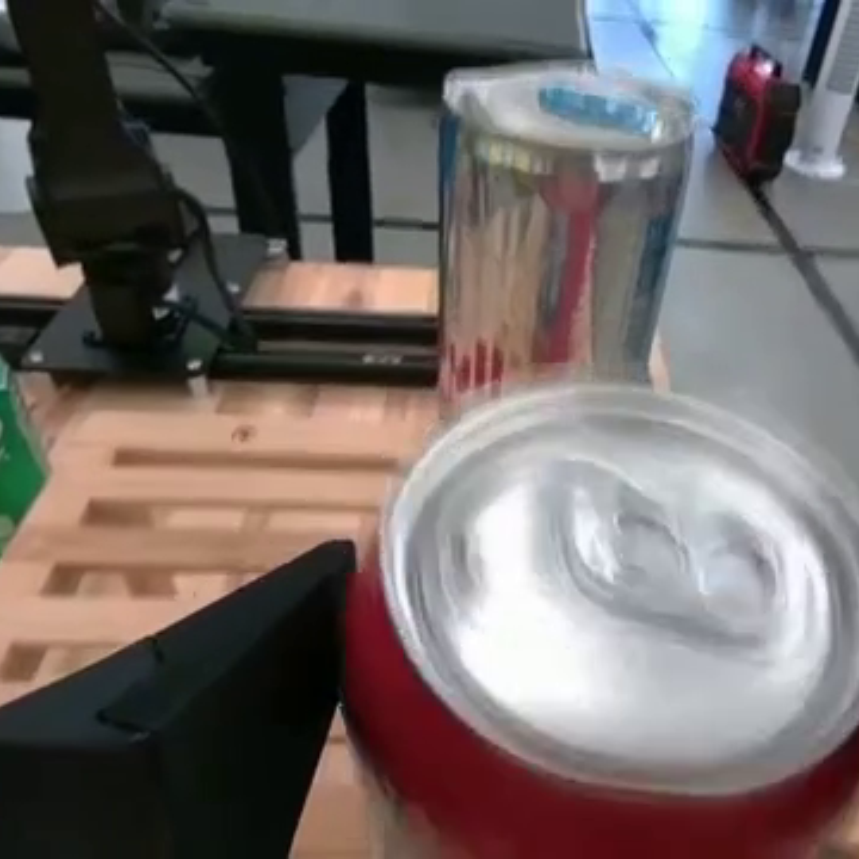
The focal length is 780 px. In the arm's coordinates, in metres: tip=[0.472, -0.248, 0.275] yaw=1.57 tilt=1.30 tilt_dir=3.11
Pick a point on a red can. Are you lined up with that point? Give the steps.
Red can: pixel (619, 607)
Where the gripper would land if lowered vertically: (607, 569)
Offset right in the image ~ -0.003 m
Offset up in the image ~ -0.024 m
Image right, in the arm's axes = (cos(yaw), sin(yaw)) = (cos(1.57), sin(1.57)) = (0.001, 1.000)
Image up, in the arm's axes = (-sin(yaw), cos(yaw)) = (-1.000, 0.001)
Move = offset right * image right + offset up * image up = -0.003 * (0.001, 1.000) + (-0.024) * (-1.000, 0.001) = (0.024, -0.003) m
Goal = tip + move = (0.472, -0.248) + (0.024, -0.003) = (0.496, -0.251) m
Length of the move = sqrt(0.024**2 + (-0.003)**2) = 0.024 m
Lined up (within 0.02 m)? 0.024 >= 0.02, so no
